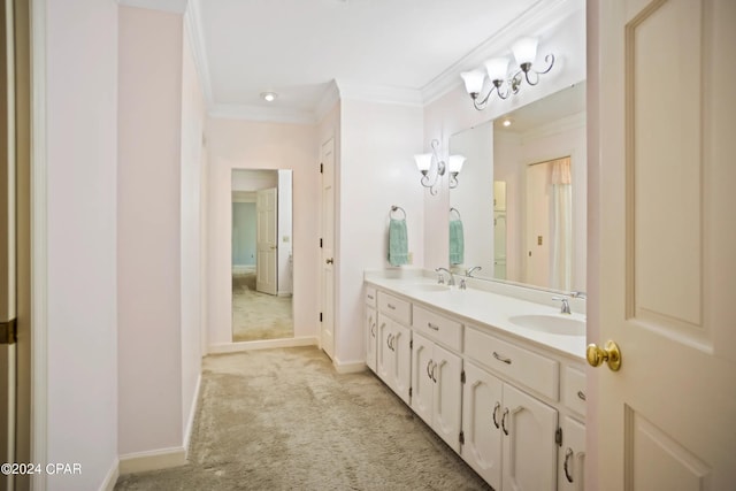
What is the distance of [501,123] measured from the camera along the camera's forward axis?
2592 millimetres

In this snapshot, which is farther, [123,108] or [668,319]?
[123,108]

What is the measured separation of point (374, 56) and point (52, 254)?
234 centimetres

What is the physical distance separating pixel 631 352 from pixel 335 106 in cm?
324

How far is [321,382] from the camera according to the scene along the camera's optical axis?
10.6ft

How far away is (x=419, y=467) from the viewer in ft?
6.75

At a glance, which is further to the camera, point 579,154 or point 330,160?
point 330,160

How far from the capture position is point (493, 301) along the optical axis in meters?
2.35

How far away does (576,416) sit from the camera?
53.1 inches

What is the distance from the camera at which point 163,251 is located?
2.08 m

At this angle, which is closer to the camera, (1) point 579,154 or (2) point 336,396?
(1) point 579,154

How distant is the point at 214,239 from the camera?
3.96m

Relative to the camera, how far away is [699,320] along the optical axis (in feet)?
2.15

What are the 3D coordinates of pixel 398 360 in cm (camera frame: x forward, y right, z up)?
(279, 21, -80)

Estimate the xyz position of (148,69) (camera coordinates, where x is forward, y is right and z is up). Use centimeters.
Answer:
(204, -111, 89)

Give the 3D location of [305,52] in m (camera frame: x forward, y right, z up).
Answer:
(2.82, -0.44, 1.36)

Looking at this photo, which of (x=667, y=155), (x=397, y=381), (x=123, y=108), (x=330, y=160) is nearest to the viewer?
(x=667, y=155)

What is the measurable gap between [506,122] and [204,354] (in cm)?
337

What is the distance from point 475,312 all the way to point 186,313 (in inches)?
64.6

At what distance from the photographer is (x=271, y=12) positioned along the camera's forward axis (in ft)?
7.58

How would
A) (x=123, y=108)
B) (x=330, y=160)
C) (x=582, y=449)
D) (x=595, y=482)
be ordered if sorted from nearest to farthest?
1. (x=595, y=482)
2. (x=582, y=449)
3. (x=123, y=108)
4. (x=330, y=160)

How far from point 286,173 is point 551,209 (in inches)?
112

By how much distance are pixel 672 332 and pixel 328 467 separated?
6.02 ft
